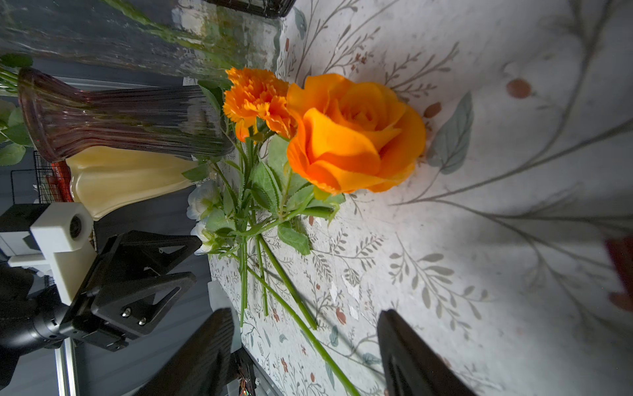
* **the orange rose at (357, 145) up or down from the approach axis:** Up
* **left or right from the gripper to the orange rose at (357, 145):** Right
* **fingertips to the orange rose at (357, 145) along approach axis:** 3.1 centimeters
